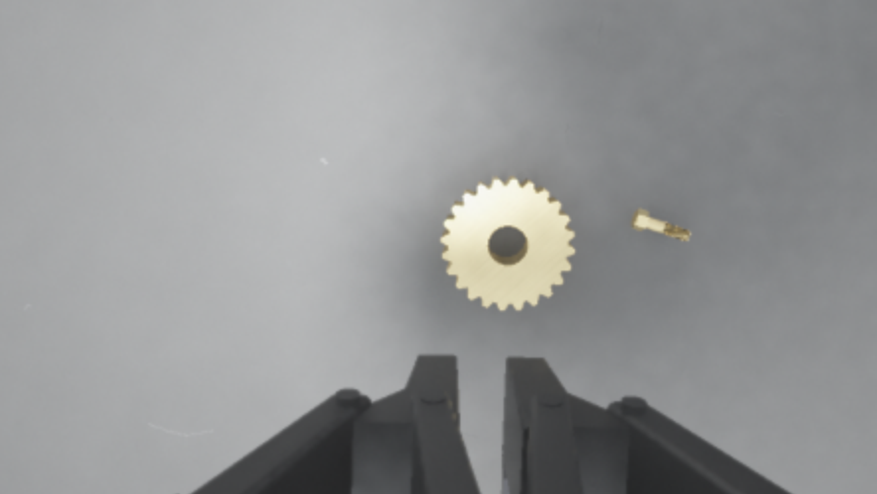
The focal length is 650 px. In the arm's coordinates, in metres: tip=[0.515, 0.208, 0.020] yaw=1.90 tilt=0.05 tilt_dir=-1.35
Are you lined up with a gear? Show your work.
Gear: pixel (514, 269)
Going straight down, the gripper lands at: (477, 271)
Gap right in the image ~ 0.015 m
Gap up in the image ~ 0.001 m
Image right, in the arm's axes = (cos(yaw), sin(yaw)) = (cos(1.90), sin(1.90)) = (-0.323, 0.946)
Image up, in the arm's axes = (-sin(yaw), cos(yaw)) = (-0.946, -0.323)
Move = gap right * image right + gap up * image up = 0.015 * (-0.323, 0.946) + 0.001 * (-0.946, -0.323) = (-0.006, 0.014) m
Goal = tip + move = (0.515, 0.208) + (-0.006, 0.014) = (0.509, 0.222) m
Length of the move = sqrt((-0.006)**2 + 0.014**2) = 0.015 m
Lined up (within 0.02 m)? 0.015 < 0.02, so yes
